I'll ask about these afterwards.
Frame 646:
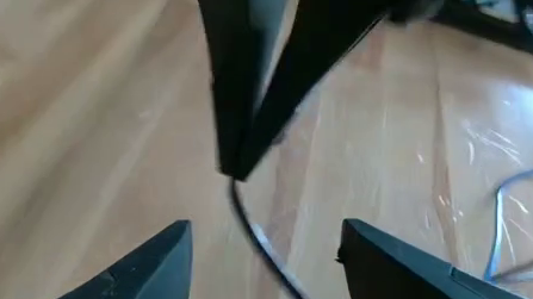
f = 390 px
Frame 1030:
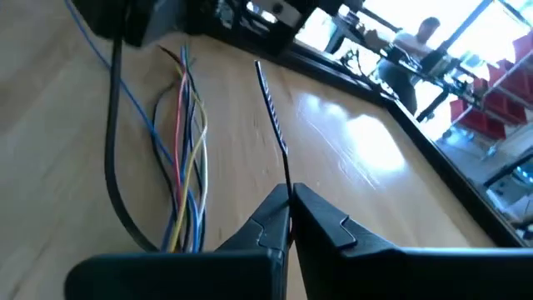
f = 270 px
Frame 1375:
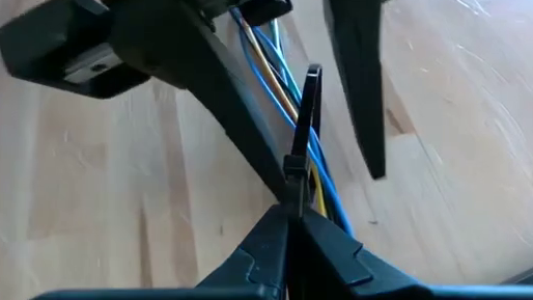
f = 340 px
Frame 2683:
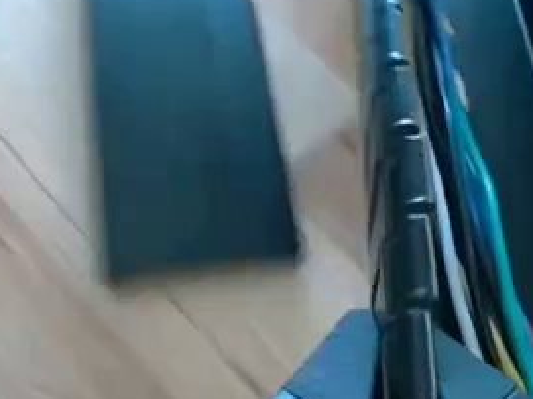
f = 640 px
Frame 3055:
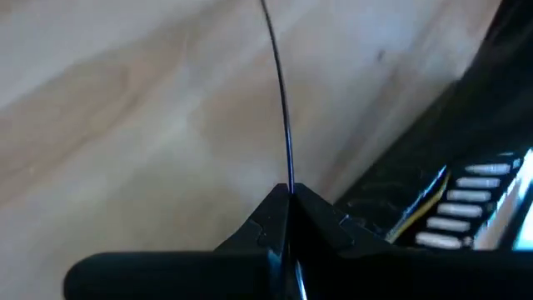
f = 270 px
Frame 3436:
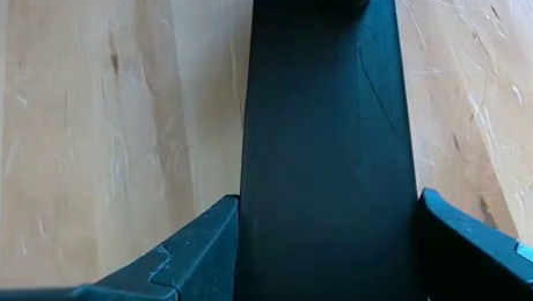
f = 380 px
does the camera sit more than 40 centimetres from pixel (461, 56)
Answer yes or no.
No.
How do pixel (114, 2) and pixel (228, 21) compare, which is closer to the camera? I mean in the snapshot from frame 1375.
Pixel (114, 2).
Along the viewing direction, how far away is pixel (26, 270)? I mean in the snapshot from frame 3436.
Roughly 16.7 centimetres.
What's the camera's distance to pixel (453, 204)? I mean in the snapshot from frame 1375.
Roughly 17.0 centimetres.
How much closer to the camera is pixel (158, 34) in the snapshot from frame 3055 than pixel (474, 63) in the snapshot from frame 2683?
4.9 centimetres.
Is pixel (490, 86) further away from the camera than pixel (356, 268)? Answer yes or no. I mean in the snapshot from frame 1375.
Yes.
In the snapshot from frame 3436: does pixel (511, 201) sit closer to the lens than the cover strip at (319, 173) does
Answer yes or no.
No.
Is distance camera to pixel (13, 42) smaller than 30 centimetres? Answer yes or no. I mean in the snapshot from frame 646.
Yes.
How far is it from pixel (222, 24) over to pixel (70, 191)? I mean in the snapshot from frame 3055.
Roughly 11.0 centimetres.
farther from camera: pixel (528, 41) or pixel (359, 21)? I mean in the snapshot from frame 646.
Pixel (528, 41).
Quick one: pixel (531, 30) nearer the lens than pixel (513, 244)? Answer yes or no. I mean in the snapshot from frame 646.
No.
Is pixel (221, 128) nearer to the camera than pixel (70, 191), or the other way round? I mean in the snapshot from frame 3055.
Pixel (70, 191).
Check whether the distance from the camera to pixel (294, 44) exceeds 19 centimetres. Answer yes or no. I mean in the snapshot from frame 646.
No.
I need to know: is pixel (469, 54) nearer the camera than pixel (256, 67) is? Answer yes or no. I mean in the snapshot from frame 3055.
No.
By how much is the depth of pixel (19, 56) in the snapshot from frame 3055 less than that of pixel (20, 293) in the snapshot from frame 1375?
4.9 centimetres.
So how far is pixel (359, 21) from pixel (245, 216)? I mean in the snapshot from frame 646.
Roughly 11.9 centimetres.
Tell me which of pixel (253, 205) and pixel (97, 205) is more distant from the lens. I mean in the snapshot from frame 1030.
Pixel (253, 205).
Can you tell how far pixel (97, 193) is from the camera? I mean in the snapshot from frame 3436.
Roughly 17.3 centimetres.
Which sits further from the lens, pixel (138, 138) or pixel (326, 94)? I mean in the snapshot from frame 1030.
Pixel (326, 94).
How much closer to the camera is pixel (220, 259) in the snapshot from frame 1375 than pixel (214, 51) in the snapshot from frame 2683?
3.2 centimetres.
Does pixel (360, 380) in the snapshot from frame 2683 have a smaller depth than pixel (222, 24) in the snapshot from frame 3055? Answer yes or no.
Yes.
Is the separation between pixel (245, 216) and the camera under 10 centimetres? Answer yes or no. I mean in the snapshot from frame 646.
No.
